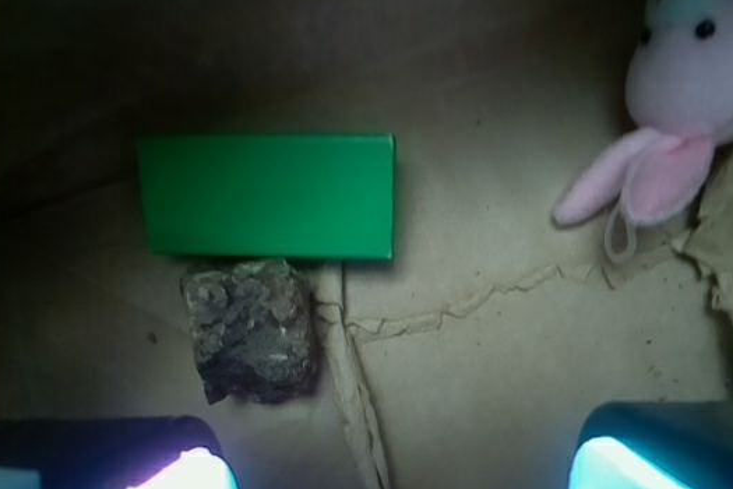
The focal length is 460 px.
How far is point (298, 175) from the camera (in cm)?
13.3
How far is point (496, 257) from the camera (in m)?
0.146
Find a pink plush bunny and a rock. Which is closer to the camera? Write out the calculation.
Pink plush bunny: at (697, 74), depth ≈ 10.6 cm
Rock: at (252, 329), depth ≈ 12.8 cm
Depths: 10.6 < 12.8
Answer: pink plush bunny
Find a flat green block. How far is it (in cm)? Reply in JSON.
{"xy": [265, 194], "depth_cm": 13.5}
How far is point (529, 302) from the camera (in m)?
0.143
